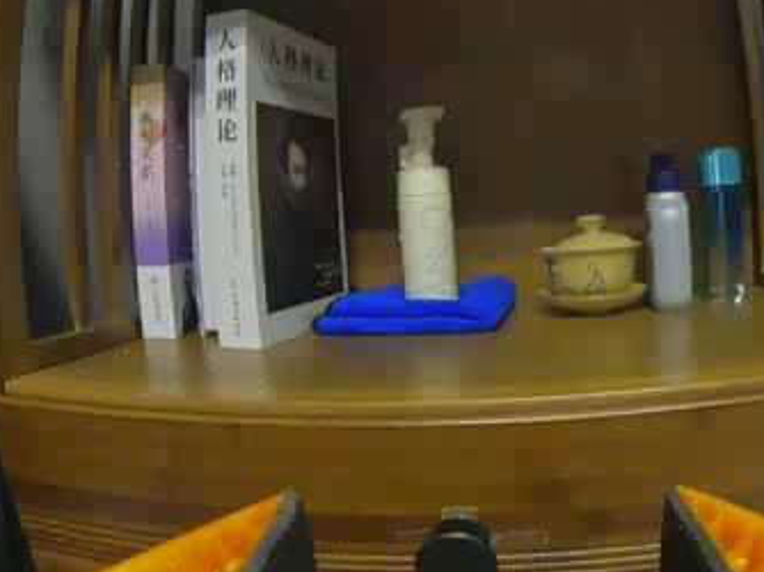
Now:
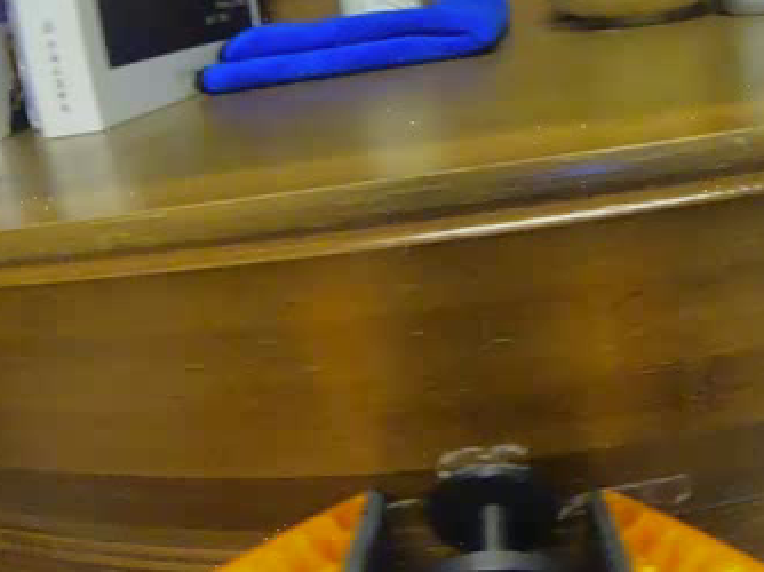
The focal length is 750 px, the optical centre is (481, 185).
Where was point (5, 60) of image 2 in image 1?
[183, 287]
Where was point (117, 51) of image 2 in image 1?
[272, 304]
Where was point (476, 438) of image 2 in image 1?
[461, 503]
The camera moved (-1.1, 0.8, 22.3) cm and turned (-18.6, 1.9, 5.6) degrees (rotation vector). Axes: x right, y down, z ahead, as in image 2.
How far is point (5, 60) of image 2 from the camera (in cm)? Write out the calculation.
Same point in image 1: (183, 287)
Lens distortion: too large to triangulate
Depth ≈ 31.1 cm
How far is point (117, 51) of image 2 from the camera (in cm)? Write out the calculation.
Same point in image 1: (272, 304)
Lens distortion: too large to triangulate
Depth ≈ 28.3 cm
